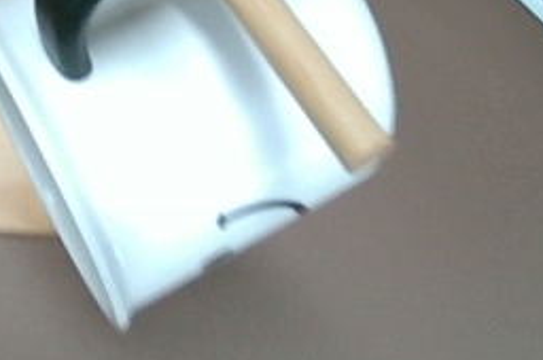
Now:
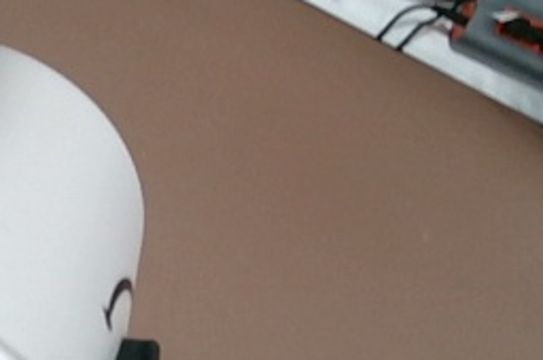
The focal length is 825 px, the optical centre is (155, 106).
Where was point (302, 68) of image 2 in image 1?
[503, 71]
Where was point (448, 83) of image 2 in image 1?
out of view
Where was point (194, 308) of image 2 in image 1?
[341, 269]
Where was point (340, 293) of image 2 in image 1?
[478, 295]
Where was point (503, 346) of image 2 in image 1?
out of view
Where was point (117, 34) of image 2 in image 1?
out of view
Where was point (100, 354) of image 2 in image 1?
moved
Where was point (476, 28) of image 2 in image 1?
out of view
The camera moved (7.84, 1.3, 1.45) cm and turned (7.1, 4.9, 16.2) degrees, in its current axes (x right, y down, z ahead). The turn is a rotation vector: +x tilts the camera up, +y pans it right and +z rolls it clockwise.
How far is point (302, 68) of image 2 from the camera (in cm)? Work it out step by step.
Same point in image 1: (503, 71)
Lens distortion: small
With the camera's turn undone = (503, 71) rotated by (-7.1, -4.9, -16.2) degrees = (414, 89)
Shift in x = 414 − 302 = 112 px
Pixels from centre = 414 − 155 = 259 px
Depth = (focal length × move right − pixels from centre × move ahead) ÷ shift = (825 × 7.84 − 259 × 1.45) ÷ 112 = (6468 − 375.55) ÷ 112 = 6092.45 ÷ 112 = 54.4 cm
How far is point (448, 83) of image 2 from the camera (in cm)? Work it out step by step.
Same point in image 1: out of view, so can't triangulate
Depth by eye ≈ 55.3 cm
